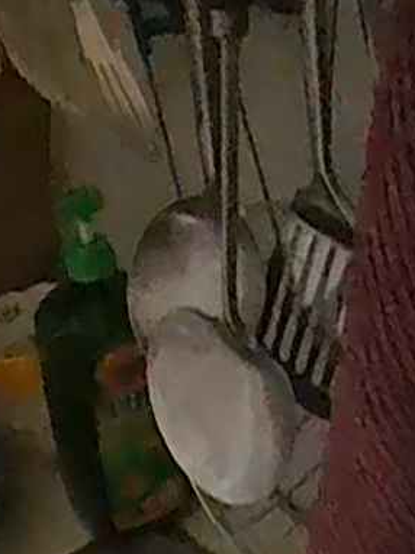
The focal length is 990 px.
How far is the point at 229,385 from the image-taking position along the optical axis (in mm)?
560

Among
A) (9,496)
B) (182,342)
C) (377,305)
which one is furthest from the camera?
(9,496)

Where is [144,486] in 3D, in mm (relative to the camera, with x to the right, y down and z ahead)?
(-48, 161, 752)

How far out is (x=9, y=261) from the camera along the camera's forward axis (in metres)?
0.839

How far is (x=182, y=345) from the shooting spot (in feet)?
1.736

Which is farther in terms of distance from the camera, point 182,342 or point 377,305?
point 182,342

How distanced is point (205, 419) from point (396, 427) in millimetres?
185

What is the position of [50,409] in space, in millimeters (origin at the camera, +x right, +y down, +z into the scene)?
(-126, 106, 780)

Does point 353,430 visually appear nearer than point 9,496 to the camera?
Yes

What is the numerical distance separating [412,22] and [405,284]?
99 mm

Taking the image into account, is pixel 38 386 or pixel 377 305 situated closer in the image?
pixel 377 305

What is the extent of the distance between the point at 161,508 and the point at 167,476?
26 millimetres

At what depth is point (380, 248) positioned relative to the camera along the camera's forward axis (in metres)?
0.355

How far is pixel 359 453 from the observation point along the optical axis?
0.405 m

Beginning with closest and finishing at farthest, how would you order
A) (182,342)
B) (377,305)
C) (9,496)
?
(377,305)
(182,342)
(9,496)

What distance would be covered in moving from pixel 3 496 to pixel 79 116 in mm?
297

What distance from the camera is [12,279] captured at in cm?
85.6

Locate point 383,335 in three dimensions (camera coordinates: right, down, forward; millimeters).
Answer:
(65, 22, 374)

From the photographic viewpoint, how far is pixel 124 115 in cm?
74.7

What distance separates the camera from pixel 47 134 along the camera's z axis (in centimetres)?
74.6

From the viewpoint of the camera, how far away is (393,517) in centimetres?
41.2

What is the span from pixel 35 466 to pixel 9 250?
0.612 ft

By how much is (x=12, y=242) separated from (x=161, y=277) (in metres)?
0.335
